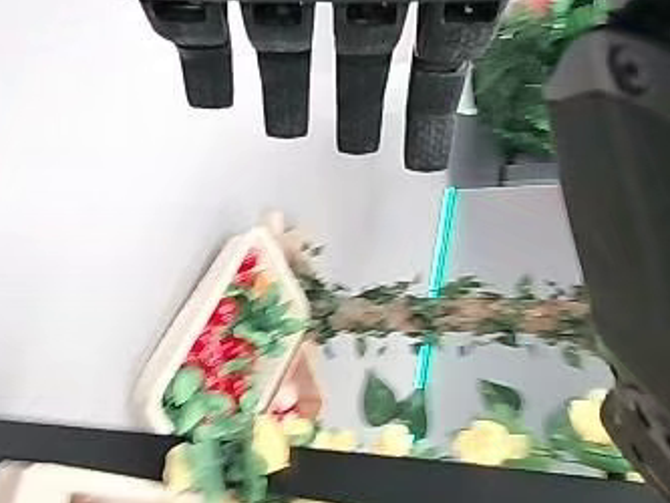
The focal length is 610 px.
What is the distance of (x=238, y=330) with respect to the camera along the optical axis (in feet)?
3.792

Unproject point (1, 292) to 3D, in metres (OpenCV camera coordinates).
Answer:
(-0.436, 0.052, 0.795)

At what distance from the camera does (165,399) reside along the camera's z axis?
1022 millimetres

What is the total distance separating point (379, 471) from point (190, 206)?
0.899 metres

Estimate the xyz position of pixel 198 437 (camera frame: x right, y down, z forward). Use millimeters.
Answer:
(-85, 113, 388)

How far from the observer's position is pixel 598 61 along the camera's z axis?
0.066 metres

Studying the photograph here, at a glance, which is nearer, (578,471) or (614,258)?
(614,258)

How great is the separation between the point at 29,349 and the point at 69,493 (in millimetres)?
542

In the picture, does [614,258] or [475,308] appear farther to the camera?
[475,308]

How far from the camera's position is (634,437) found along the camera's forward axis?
0.100 m

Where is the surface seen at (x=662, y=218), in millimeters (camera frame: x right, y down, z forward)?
(36, -4, 68)

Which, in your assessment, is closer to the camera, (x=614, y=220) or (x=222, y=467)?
(x=614, y=220)

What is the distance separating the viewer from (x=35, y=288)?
845 millimetres

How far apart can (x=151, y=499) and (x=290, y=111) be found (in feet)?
1.015

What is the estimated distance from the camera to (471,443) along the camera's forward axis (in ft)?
1.167

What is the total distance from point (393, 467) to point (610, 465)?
0.112 meters

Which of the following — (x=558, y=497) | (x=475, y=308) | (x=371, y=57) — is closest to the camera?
(x=371, y=57)

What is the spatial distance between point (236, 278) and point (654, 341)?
3.752ft

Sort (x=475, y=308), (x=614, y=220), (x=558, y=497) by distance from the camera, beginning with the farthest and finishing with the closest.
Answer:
(x=475, y=308), (x=558, y=497), (x=614, y=220)

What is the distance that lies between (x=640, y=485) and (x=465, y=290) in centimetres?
102.5

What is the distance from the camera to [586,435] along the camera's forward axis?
0.331 meters

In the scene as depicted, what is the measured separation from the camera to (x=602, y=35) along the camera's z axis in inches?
2.51

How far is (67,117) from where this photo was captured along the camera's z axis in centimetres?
88.9
